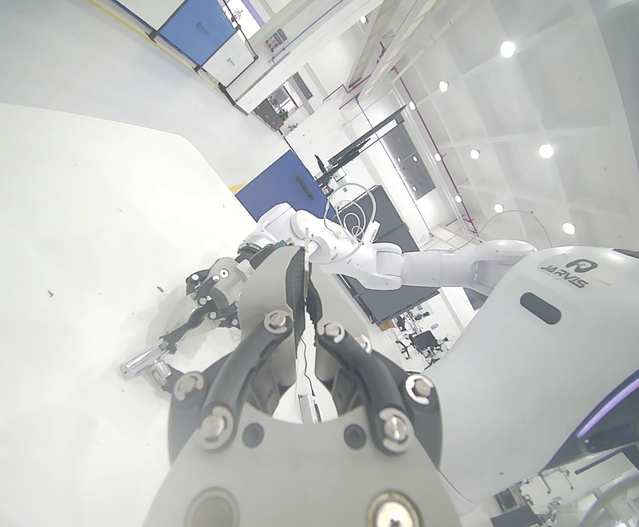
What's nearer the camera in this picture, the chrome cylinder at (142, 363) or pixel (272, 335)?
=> pixel (272, 335)
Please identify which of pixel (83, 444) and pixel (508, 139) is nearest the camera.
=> pixel (83, 444)
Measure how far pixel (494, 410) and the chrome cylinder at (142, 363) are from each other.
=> about 46.6 centimetres
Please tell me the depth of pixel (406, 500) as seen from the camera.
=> about 4.8 centimetres
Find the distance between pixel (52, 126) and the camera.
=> about 30.3 centimetres
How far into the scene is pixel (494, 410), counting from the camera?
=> about 32.9 centimetres
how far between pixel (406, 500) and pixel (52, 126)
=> about 52.2 centimetres
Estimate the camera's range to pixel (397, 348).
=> about 571.0 centimetres
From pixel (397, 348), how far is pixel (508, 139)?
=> about 473.9 centimetres
